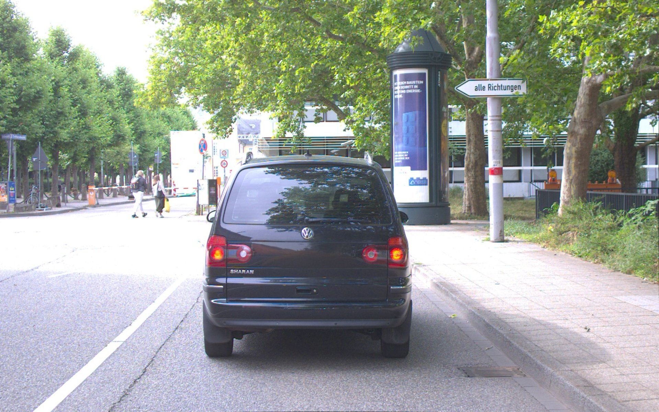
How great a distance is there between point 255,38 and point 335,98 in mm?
24612

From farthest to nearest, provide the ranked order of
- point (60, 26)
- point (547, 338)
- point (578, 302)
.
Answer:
point (60, 26)
point (578, 302)
point (547, 338)

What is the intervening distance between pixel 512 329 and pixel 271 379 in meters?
2.88

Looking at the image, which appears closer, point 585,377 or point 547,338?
point 585,377

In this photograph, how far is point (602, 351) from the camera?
31.4 feet

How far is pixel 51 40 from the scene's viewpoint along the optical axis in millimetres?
63294

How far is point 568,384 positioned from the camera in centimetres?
829

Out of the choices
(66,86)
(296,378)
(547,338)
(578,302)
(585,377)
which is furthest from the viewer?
(66,86)

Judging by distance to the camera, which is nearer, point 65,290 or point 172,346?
point 172,346

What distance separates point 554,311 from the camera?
40.3 ft

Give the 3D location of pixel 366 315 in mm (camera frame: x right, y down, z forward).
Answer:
(298, 848, 8871)

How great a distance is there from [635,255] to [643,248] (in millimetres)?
198

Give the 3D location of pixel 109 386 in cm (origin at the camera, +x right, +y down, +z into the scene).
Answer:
(-160, 135, 865)

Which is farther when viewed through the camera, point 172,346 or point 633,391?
point 172,346

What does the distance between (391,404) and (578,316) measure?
4.20 m

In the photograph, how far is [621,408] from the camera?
7.36 meters

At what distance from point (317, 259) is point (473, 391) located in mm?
1526

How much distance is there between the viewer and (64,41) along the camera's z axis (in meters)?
69.2

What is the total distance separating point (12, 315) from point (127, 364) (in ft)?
12.2

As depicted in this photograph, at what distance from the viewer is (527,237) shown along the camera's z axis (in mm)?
23929

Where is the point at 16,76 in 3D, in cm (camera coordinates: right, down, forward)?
(-1327, -532, 5018)

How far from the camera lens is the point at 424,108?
98.4 feet

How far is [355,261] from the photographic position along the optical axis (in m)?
8.96
